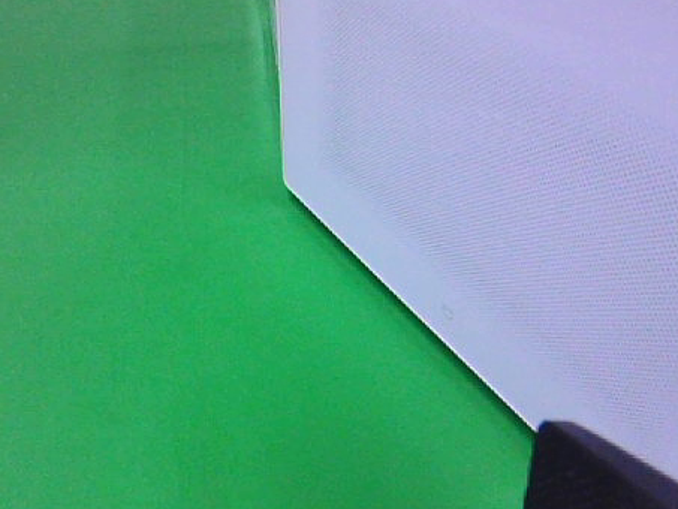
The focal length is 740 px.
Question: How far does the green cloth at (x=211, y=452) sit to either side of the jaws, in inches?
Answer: 0.4 inches to the left

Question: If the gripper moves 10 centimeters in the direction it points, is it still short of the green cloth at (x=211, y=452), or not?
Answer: Yes

